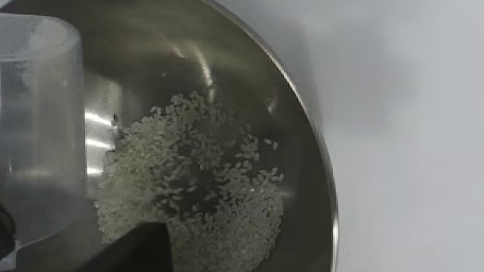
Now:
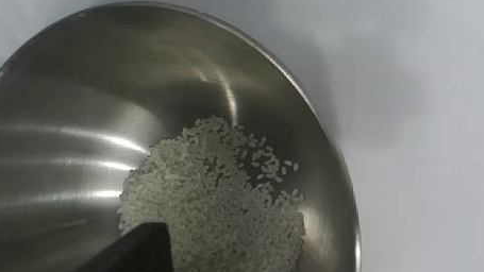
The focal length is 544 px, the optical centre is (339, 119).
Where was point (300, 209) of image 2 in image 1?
[279, 189]
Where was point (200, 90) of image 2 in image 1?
[176, 66]
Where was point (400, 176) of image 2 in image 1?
[381, 157]
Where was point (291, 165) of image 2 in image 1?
[271, 143]
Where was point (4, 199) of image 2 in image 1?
out of view
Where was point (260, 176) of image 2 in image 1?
[238, 155]
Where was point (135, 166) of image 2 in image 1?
[111, 144]
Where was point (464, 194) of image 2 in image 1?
[444, 175]
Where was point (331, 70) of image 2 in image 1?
[312, 49]
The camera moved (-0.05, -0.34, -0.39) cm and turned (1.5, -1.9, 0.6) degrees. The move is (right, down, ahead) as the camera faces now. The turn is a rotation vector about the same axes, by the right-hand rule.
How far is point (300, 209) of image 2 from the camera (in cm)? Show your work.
Match in image 1: (279, 189)
Lens distortion: small
Without the rotation = (279, 189) rotated by (-1.5, 1.9, -0.6) degrees = (298, 204)
Shift in y = 204 - 209 = -5 px, too small to triangulate
Depth by eye: about 29.4 cm
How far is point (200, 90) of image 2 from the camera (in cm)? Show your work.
Match in image 1: (176, 66)
Lens distortion: small
Without the rotation = (176, 66) rotated by (-1.5, 1.9, -0.6) degrees = (195, 82)
Shift in y = 82 - 90 = -8 px, too small to triangulate
Depth by eye: about 29.9 cm
